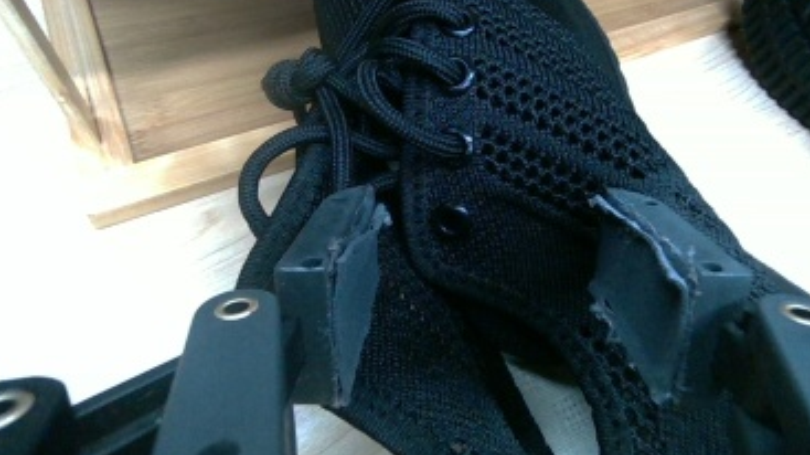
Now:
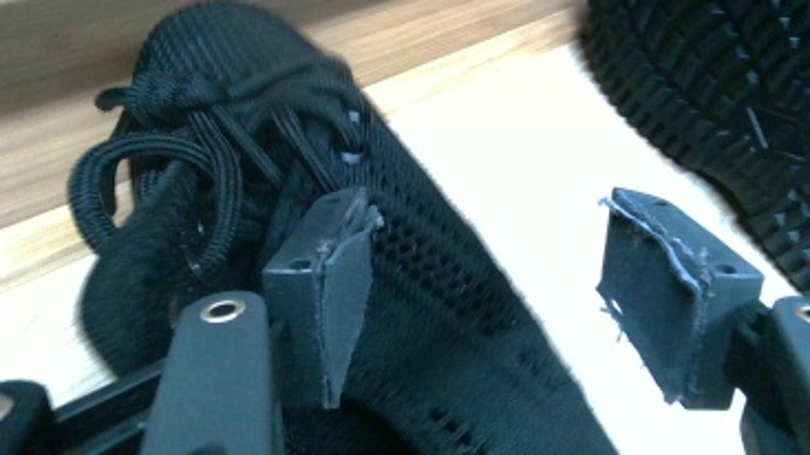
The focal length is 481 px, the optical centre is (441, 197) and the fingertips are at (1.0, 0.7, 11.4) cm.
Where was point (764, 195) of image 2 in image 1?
out of view
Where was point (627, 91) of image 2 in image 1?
[782, 76]
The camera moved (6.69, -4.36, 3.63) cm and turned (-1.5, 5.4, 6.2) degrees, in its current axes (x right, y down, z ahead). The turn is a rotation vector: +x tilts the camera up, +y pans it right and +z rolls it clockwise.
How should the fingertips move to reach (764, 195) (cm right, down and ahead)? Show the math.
Same point in image 1: out of view, so can't triangulate
Depth by eye: about 22.8 cm
Right of the camera: about 15.5 cm
Down from the camera: about -0.1 cm
Offset = (right, down, depth) - fingertips = (15.5, -0.1, 22.8) - (1.0, 0.7, 11.4) = (14.5, -0.8, 11.4) cm
If I closed now, would that point be between the fingertips? no
